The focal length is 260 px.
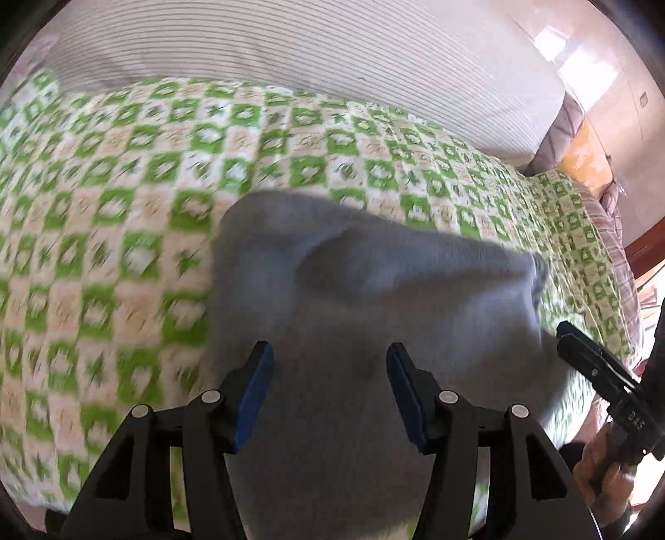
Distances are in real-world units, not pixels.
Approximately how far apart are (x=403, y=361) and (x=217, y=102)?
32.3 cm

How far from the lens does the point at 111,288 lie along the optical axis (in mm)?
142

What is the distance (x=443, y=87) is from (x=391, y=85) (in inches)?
4.29

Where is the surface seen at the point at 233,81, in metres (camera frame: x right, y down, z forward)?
(-0.135, -0.283, 0.263)

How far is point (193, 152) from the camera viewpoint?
8.08 inches

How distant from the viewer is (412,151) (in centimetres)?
29.4

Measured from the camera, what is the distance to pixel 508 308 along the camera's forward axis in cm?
15.8

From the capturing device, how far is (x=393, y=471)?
0.337 feet

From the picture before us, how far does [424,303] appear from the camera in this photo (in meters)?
0.15

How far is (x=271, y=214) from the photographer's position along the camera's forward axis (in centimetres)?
15.7

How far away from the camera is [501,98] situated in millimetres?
358

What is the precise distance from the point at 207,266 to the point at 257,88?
0.874 ft

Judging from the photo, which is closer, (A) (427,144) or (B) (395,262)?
(B) (395,262)

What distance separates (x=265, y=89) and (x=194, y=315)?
1.012 ft

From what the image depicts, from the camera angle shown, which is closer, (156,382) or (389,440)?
(389,440)

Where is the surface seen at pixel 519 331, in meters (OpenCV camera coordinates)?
(0.145, 0.038, 0.154)

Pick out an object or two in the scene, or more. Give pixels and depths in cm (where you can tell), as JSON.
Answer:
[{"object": "folded grey fleece pants", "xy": [374, 299], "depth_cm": 14.3}, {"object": "green-and-white checked quilt", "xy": [104, 233]}]
